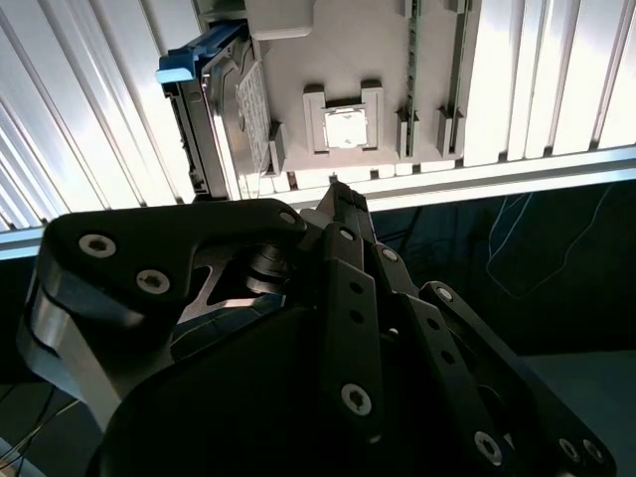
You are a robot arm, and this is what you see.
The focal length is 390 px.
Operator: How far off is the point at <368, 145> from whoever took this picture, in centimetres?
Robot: 34.4 centimetres
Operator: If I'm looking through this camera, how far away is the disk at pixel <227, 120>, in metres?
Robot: 0.207 metres
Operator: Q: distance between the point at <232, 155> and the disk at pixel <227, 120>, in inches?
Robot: 0.7 inches
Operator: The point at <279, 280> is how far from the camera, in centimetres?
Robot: 11.6 centimetres
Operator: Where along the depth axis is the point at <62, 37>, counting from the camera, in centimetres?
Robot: 31.4 centimetres
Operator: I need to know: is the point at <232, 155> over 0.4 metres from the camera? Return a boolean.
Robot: false
